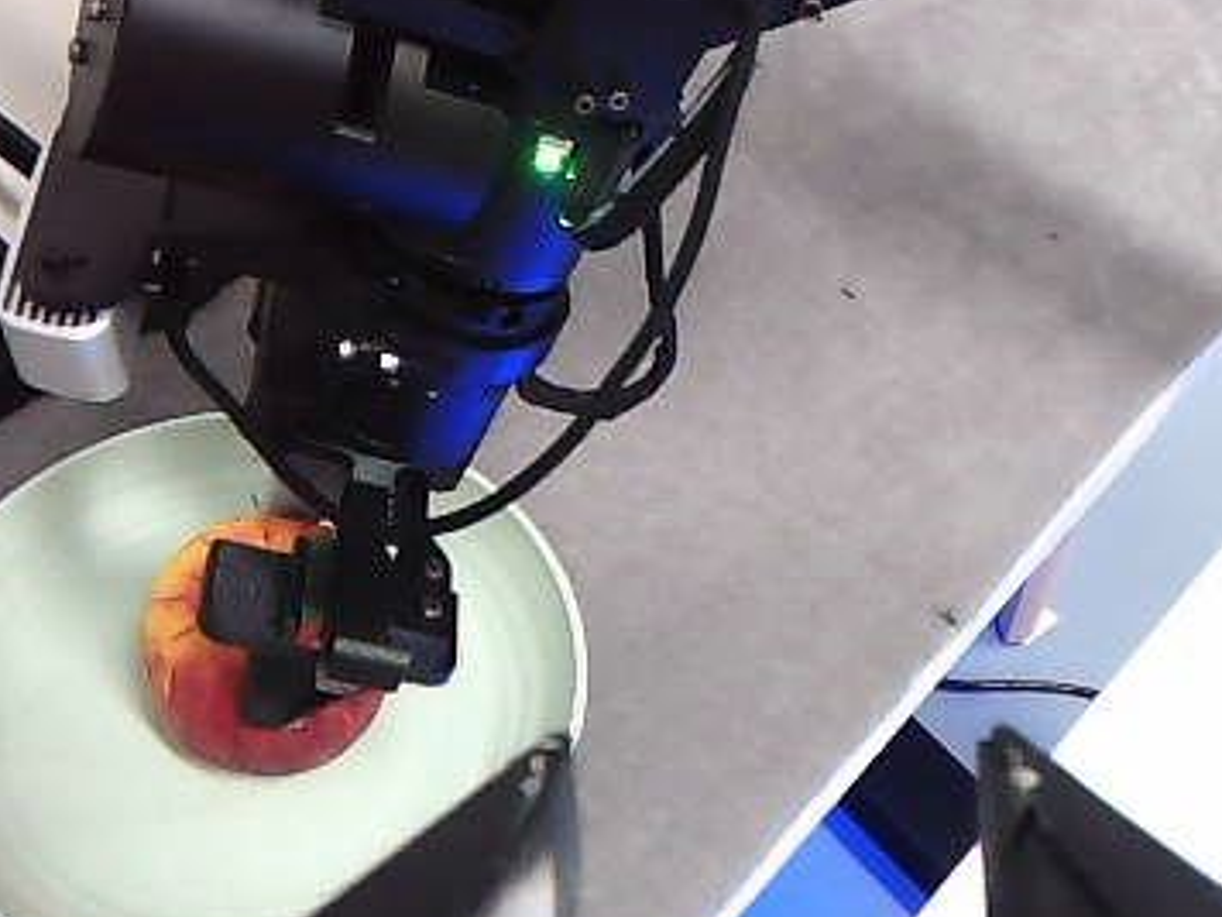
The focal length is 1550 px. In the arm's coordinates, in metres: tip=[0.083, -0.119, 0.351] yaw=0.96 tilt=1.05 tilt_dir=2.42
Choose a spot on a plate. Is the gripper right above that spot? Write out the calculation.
Plate: at (70, 812)
Where the gripper would land: below the image
Error right in the image: about -0.148 m
Error up in the image: about 0.161 m
Image right, in the arm's axes = (cos(yaw), sin(yaw)) = (cos(0.96), sin(0.96)) = (0.574, 0.819)
Image up, in the arm's axes = (-sin(yaw), cos(yaw)) = (-0.819, 0.574)
Move = error right * image right + error up * image up = -0.148 * (0.574, 0.819) + 0.161 * (-0.819, 0.574) = (-0.217, -0.029) m
Target = tip + move = (0.083, -0.119) + (-0.217, -0.029) = (-0.134, -0.148) m
Distance to move = sqrt((-0.217)^2 + (-0.029)^2) = 0.219 m
Lined up (within 0.02 m)? 0.219 >= 0.02, so no
